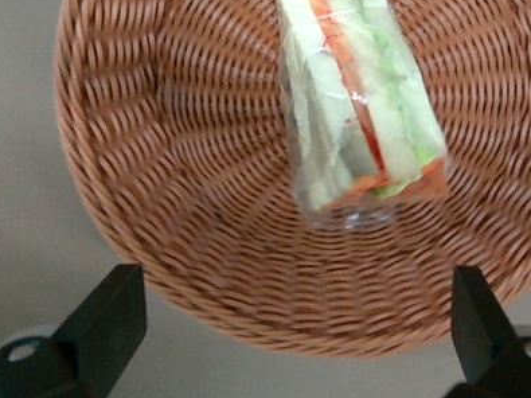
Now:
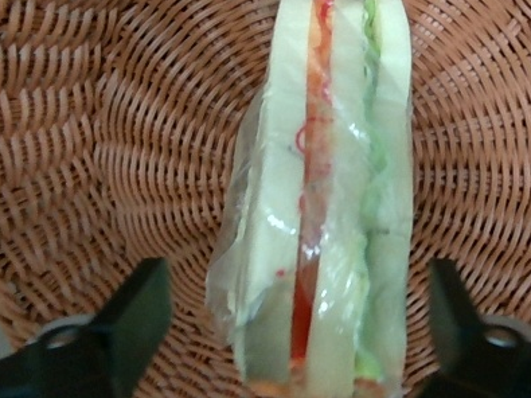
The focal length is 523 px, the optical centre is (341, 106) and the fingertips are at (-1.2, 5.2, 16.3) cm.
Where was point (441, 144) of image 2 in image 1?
[424, 40]
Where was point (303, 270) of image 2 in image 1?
[360, 115]
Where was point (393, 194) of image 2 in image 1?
[400, 57]
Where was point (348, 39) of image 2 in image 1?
out of view
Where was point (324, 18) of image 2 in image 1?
out of view
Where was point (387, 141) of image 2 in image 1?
[383, 29]
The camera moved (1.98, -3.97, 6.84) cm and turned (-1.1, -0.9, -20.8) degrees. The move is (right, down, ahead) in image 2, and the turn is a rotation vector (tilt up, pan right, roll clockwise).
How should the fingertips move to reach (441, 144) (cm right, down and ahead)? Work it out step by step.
Match in image 1: (424, 40)
Lens distortion: small
Corrected for the turn = (424, 40) rotated by (1.1, 0.9, 20.8) degrees = (452, 65)
Shift in y = 65 - 144 = -79 px
Pixels from centre = 65 - 106 = -41 px
Depth = (focal length * move down - pixels from centre * move ahead) / shift = (523 * (-3.97) - (-41) * 6.84) / (-79) = (-2076.31 - (-280.44)) / (-79) = -1795.87 / (-79) = 22.7 cm
Right of the camera = (x - centre x) * depth / focal length = (441 - 341) * 22.7 / 523 = 4.3 cm
Down from the camera = (y - centre y) * depth / focal length = (144 - 106) * 22.7 / 523 = 1.6 cm
Offset = (right, down, depth) - fingertips = (4.3, 1.6, 22.7) - (-1.2, 5.2, 16.3) = (5.5, -3.6, 6.4) cm
If I closed now, would that point be between the fingertips? no
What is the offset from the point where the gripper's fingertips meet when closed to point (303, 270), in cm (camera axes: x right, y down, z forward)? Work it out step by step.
Match in image 1: (360, 115)
Lens distortion: small
Corrected for the turn = (360, 115) rotated by (1.1, 0.9, 20.8) degrees = (365, 113)
Shift in y = 113 - 270 = -157 px
Pixels from centre = 113 - 106 = 7 px
Depth = (focal length * move down - pixels from centre * move ahead) / shift = (523 * (-3.97) - 7 * 6.84) / (-157) = (-2076.31 - 47.88) / (-157) = -2124.19 / (-157) = 13.5 cm
Right of the camera = (x - centre x) * depth / focal length = (303 - 341) * 13.5 / 523 = -1.0 cm
Down from the camera = (y - centre y) * depth / focal length = (270 - 106) * 13.5 / 523 = 4.2 cm
Offset = (right, down, depth) - fingertips = (-1.0, 4.2, 13.5) - (-1.2, 5.2, 16.3) = (0.2, -1.0, -2.8) cm
If I closed now, would that point be between the fingertips? maybe
